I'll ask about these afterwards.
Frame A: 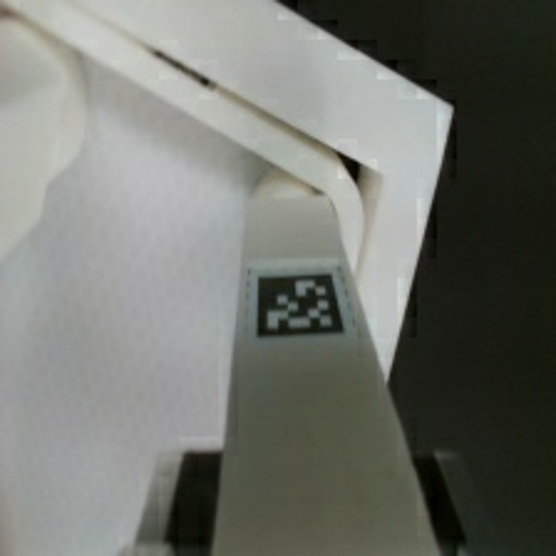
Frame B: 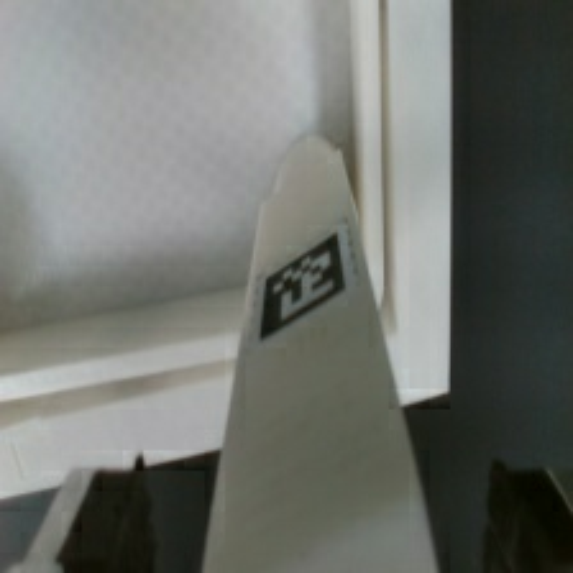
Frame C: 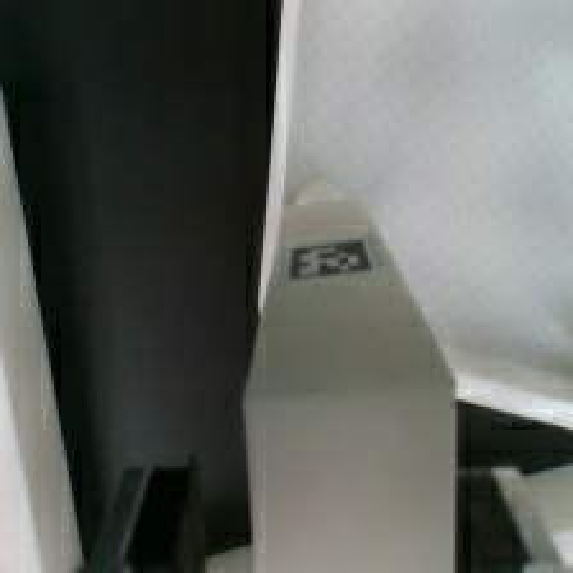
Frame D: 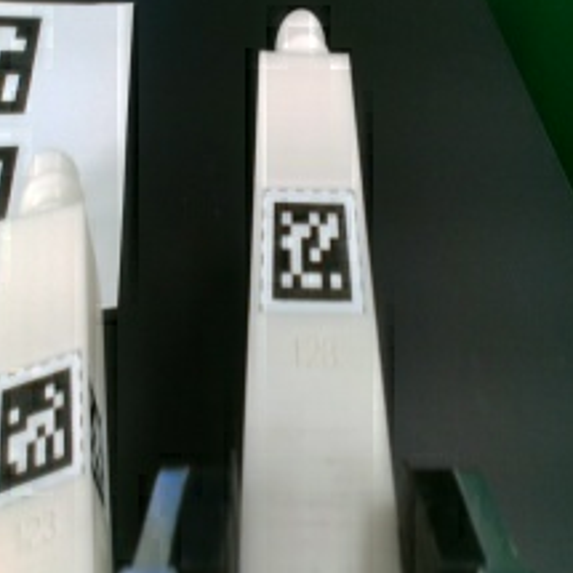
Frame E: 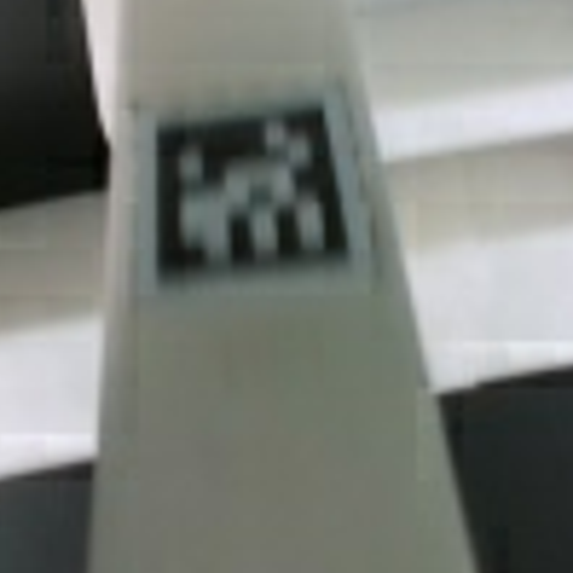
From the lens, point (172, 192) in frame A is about 17 centimetres away.
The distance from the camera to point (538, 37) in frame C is 18 centimetres.
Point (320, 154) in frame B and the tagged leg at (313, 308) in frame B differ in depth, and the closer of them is the tagged leg at (313, 308) in frame B.
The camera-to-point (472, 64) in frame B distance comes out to 16 centimetres.
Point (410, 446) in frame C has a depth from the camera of 6 centimetres.
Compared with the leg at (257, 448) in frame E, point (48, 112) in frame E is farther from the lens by 13 centimetres.
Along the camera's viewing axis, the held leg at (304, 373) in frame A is 7 centimetres out.
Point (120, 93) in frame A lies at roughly 16 centimetres from the camera.
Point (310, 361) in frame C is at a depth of 7 centimetres.
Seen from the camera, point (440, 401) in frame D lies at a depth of 19 centimetres.
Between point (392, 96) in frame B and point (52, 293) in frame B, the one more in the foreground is point (392, 96) in frame B.
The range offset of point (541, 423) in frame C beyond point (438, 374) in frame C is 15 centimetres.
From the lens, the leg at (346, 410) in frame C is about 6 centimetres away.
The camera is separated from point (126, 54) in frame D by 25 centimetres.
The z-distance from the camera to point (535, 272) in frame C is 20 centimetres.
